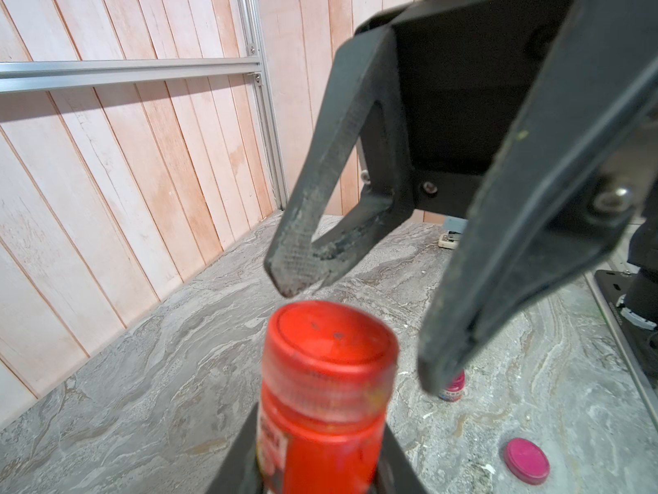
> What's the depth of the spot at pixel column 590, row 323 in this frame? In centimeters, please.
about 39.3 cm
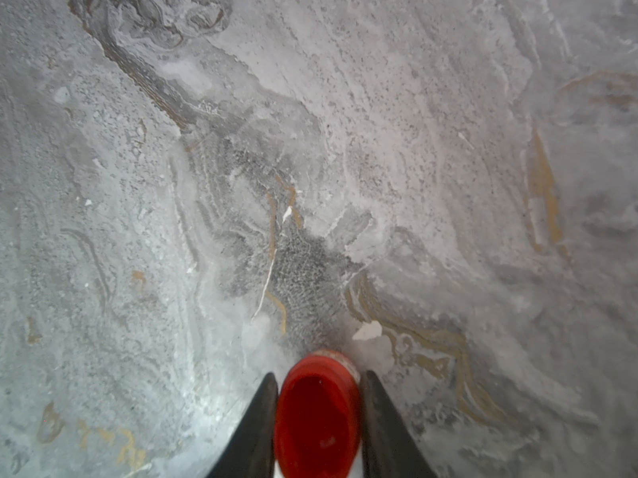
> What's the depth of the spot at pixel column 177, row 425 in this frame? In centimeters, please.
about 12.1 cm
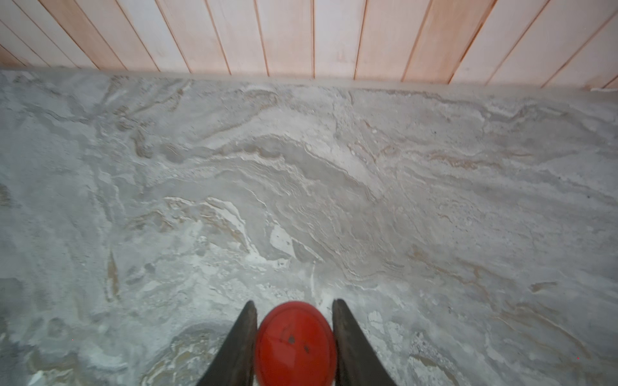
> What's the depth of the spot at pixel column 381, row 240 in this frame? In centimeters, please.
about 21.7 cm
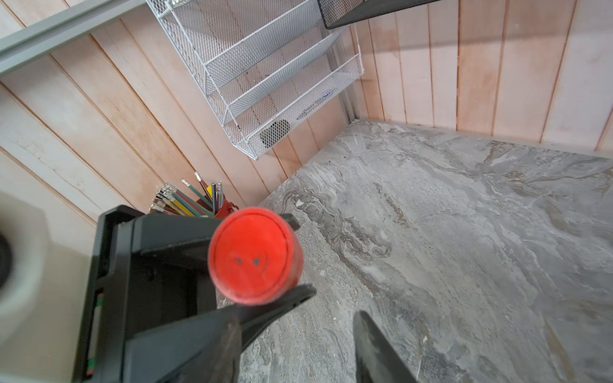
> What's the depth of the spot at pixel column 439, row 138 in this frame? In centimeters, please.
about 51.4 cm
